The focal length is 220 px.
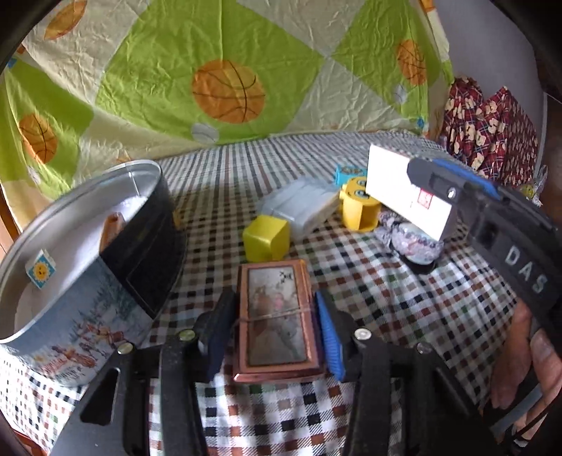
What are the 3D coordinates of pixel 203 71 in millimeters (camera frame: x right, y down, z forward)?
(-146, -347, 321)

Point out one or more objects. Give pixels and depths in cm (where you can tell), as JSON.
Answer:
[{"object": "small sun block", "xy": [40, 268]}, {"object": "checked cloth", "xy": [403, 302], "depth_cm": 12.9}, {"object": "yellow cube", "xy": [265, 239], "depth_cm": 14.9}, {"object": "round tin", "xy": [87, 281]}]

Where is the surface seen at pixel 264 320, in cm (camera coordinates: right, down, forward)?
(-0.5, 4.0, 10.2)

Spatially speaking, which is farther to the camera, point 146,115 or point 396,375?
point 146,115

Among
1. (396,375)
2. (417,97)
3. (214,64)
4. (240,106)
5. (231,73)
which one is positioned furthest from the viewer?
(417,97)

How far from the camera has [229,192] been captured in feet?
0.89

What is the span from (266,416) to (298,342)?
0.04 meters

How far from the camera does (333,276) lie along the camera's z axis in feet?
0.51

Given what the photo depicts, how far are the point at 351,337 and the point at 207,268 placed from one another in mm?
127

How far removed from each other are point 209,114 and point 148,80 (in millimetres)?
168

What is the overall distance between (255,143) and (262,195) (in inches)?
10.03

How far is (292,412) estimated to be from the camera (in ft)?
0.27

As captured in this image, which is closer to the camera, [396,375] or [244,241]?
[396,375]

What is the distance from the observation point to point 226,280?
0.516 feet

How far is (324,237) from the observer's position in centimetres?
18.9

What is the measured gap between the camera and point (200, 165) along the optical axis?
14.48 inches

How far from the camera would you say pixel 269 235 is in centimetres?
15.1

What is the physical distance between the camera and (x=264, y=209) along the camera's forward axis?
19.3cm
